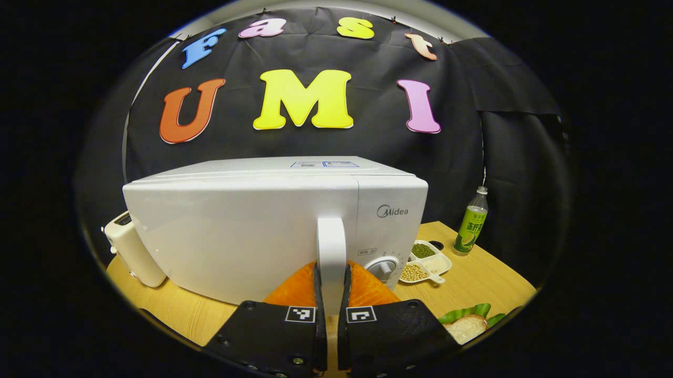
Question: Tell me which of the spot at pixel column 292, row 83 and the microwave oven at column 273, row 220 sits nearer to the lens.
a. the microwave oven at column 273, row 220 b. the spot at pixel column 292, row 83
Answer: a. the microwave oven at column 273, row 220

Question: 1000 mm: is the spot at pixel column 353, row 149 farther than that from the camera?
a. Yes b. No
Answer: b. No

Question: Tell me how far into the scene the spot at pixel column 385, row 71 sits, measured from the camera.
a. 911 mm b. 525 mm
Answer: b. 525 mm

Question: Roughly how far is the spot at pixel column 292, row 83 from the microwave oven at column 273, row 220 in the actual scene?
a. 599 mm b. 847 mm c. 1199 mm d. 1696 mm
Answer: a. 599 mm

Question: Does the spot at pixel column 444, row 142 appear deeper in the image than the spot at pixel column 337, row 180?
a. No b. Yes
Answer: b. Yes

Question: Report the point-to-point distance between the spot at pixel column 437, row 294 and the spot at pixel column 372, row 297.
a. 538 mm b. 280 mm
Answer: b. 280 mm

